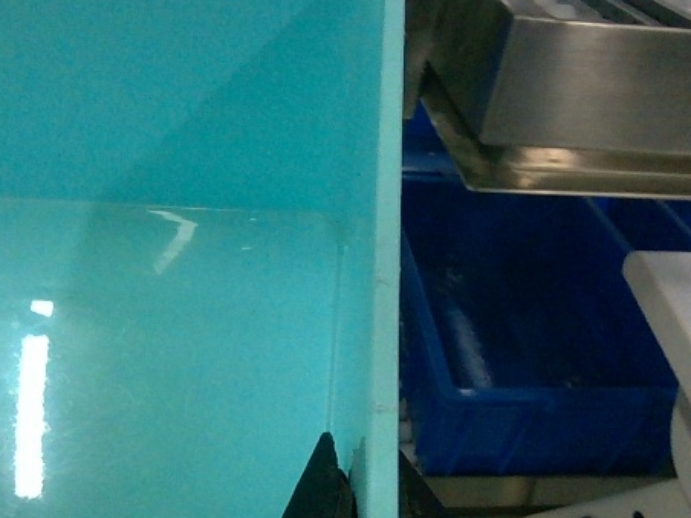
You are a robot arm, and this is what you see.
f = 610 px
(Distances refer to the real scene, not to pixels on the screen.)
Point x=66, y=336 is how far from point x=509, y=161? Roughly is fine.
26 cm
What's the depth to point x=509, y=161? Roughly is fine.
36 cm
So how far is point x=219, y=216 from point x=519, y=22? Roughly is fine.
19 cm
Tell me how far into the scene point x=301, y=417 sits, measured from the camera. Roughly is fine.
18 cm
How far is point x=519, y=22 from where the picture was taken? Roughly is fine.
31 cm
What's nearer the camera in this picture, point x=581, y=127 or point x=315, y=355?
point x=315, y=355
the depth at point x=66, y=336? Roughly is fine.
19 cm
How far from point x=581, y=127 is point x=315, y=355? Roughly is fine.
23 cm
